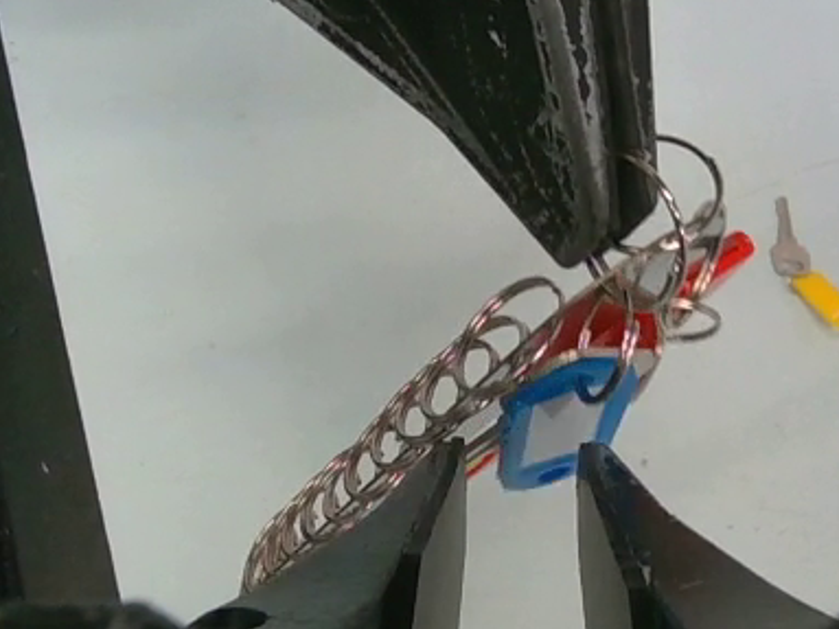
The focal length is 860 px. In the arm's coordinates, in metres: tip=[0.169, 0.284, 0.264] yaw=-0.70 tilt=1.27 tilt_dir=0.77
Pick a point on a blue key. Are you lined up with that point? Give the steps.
Blue key: pixel (561, 428)
Going straight down, the gripper lands at: (519, 458)
Offset right in the picture ≈ 0.005 m
Offset up in the picture ≈ 0.004 m
Picture right, in the arm's axes = (cos(yaw), sin(yaw)) = (cos(-0.70), sin(-0.70)) = (0.765, -0.644)
Picture up, in the arm's axes = (-sin(yaw), cos(yaw)) = (0.644, 0.765)
Move = offset right × picture right + offset up × picture up = 0.005 × (0.765, -0.644) + 0.004 × (0.644, 0.765) = (0.006, 0.000) m
New position = tip + move = (0.169, 0.284) + (0.006, 0.000) = (0.175, 0.284) m
Distance to move = √(0.006² + 0.000²) = 0.006 m
Lined up (within 0.02 m)? 0.006 < 0.02, so yes
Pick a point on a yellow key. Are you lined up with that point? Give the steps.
Yellow key: pixel (818, 294)
Going straight down, the gripper lands at: (519, 458)
Offset right in the picture ≈ 0.259 m
Offset up in the picture ≈ 0.177 m
Picture right, in the arm's axes = (cos(yaw), sin(yaw)) = (cos(-0.70), sin(-0.70)) = (0.765, -0.644)
Picture up, in the arm's axes = (-sin(yaw), cos(yaw)) = (0.644, 0.765)
Move = offset right × picture right + offset up × picture up = 0.259 × (0.765, -0.644) + 0.177 × (0.644, 0.765) = (0.312, -0.031) m
New position = tip + move = (0.169, 0.284) + (0.312, -0.031) = (0.481, 0.253) m
Distance to move = √(0.312² + (-0.031)²) = 0.314 m
Lined up (within 0.02 m)? 0.314 ≥ 0.02, so no
